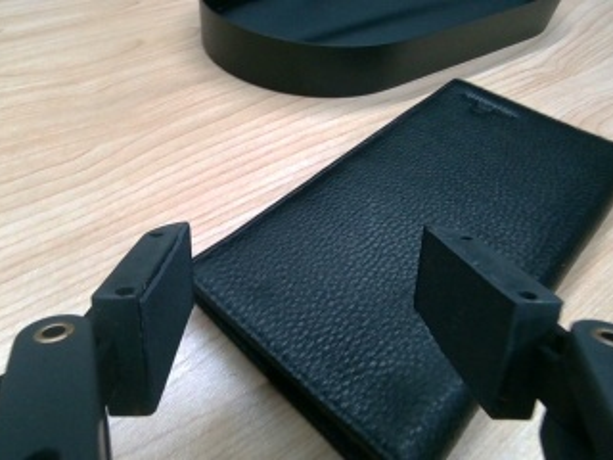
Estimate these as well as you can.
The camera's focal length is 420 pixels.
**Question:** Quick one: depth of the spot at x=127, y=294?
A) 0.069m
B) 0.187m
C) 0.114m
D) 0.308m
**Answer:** A

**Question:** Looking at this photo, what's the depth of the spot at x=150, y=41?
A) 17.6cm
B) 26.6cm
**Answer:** B

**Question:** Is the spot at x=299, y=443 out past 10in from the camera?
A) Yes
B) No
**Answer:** B

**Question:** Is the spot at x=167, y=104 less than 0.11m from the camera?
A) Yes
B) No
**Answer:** B

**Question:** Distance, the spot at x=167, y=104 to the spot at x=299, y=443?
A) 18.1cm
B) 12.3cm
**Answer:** A

